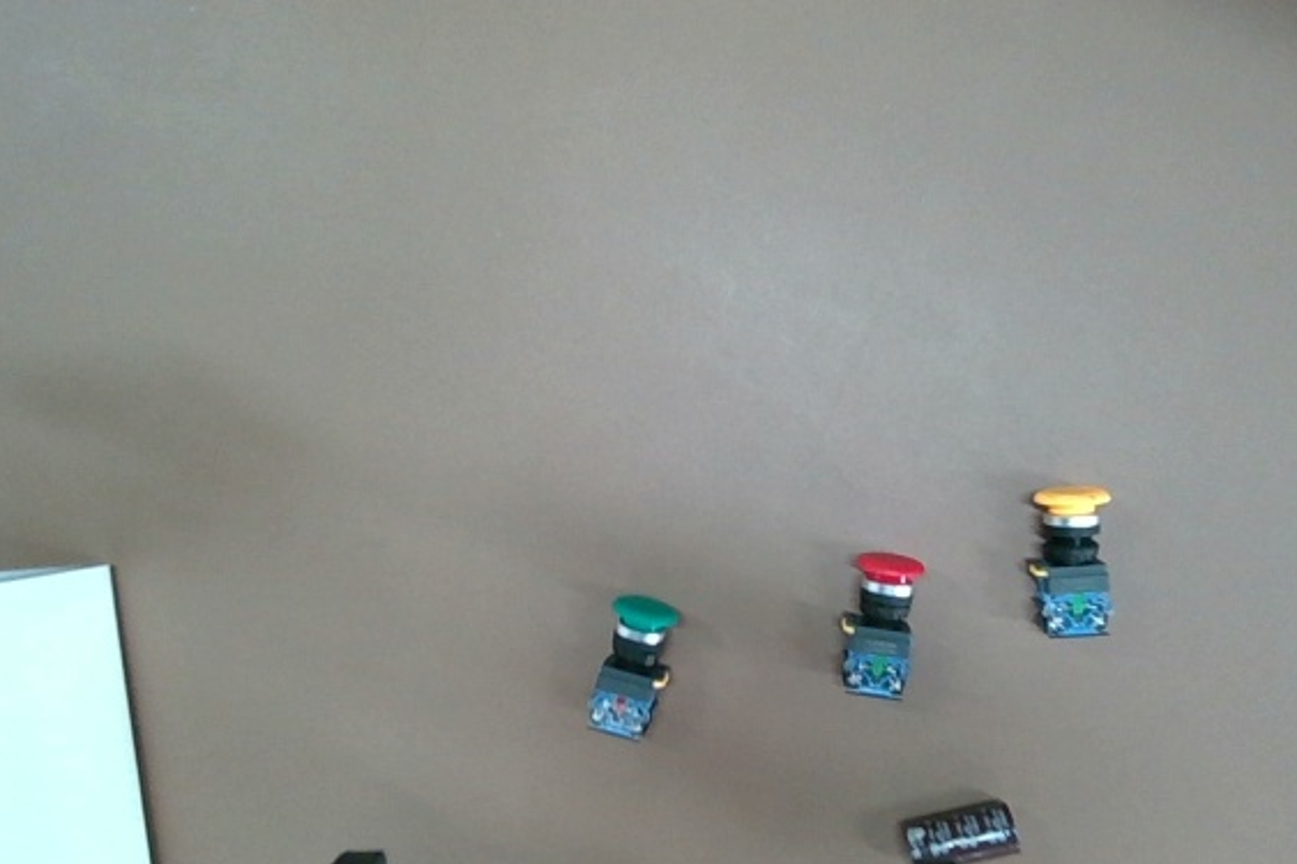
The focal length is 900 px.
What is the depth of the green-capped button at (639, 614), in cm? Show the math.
Real span ≈ 3.6 cm
Edge pixels: (616, 614), (678, 614)
Span in the image = 678 − 616 = 62 px
Distance from the camera = focal length × real span / span in the image = 900 × 3.6 / 62 = 52.3 cm
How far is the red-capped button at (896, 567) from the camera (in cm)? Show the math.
Real span ≈ 3.7 cm
Edge pixels: (858, 567), (924, 567)
Span in the image = 924 − 858 = 66 px
Distance from the camera = focal length × real span / span in the image = 900 × 3.7 / 66 = 50.5 cm
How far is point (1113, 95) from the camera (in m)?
0.471
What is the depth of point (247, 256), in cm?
52.8
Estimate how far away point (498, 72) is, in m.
0.499
